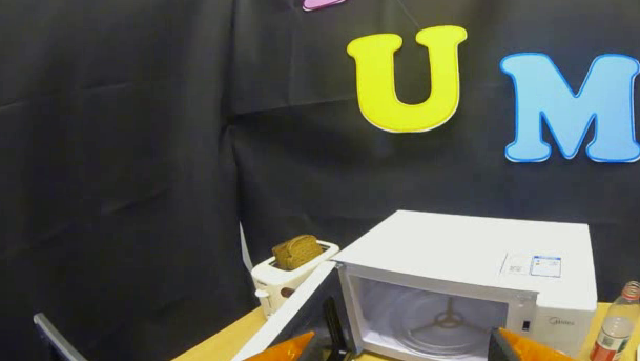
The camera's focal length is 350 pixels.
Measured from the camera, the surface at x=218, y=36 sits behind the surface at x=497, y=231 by forty-nine centimetres.
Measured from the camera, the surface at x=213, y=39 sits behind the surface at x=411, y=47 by twenty-three centimetres.
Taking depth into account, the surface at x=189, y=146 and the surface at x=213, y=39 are forty-two centimetres apart.
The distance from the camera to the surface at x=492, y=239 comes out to fifty-two centimetres.
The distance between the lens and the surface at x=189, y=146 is one hundred four centimetres.
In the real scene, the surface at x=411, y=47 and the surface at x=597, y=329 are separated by eighty-nine centimetres, point to point.
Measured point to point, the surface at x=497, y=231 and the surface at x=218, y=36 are one hundred eight centimetres apart.
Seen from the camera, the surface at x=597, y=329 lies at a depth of forty-four centimetres.
